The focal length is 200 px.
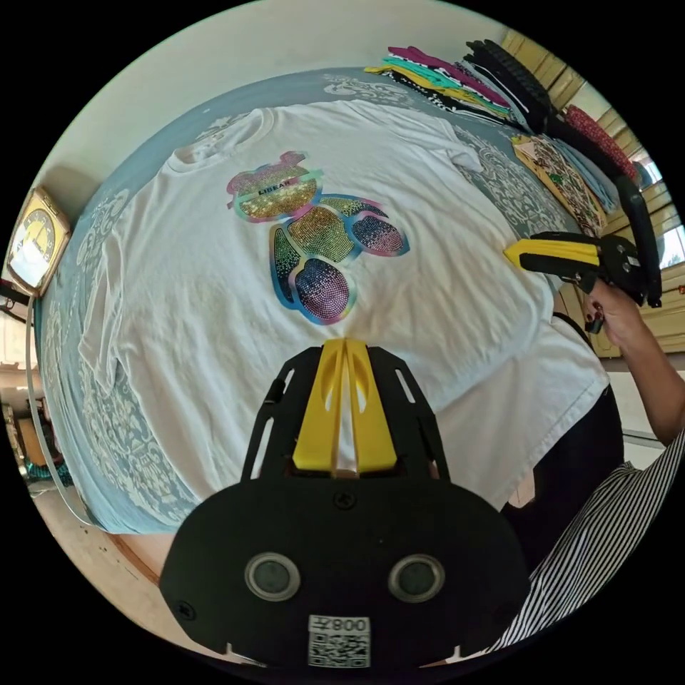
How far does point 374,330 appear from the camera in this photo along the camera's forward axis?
0.708 feet

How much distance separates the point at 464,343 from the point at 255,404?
254 mm

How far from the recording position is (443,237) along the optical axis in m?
0.233

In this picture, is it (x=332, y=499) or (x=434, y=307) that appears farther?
(x=434, y=307)

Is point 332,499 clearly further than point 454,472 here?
No

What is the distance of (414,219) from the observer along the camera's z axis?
0.233 metres

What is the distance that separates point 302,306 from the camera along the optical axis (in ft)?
0.705

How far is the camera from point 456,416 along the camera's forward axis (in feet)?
0.701

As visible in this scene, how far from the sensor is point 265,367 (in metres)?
0.208

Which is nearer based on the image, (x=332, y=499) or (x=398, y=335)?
(x=332, y=499)

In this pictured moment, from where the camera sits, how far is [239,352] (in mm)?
208

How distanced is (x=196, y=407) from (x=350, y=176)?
14.92 inches

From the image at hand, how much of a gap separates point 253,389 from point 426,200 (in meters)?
0.347

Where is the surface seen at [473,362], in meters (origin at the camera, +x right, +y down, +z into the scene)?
(0.158, 0.017, 0.219)

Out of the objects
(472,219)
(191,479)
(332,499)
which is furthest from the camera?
(472,219)

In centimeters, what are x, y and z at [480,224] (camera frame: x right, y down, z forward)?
(21.6, -19.9, 24.1)

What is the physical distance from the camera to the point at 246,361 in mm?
207

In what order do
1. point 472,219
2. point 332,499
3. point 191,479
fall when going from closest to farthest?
point 332,499 < point 191,479 < point 472,219

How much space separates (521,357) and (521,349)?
0.013m

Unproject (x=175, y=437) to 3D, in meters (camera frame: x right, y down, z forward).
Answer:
(-0.224, 0.117, 0.191)

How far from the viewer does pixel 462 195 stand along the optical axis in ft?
0.800

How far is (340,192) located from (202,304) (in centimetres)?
23.7

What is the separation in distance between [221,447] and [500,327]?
0.390 metres
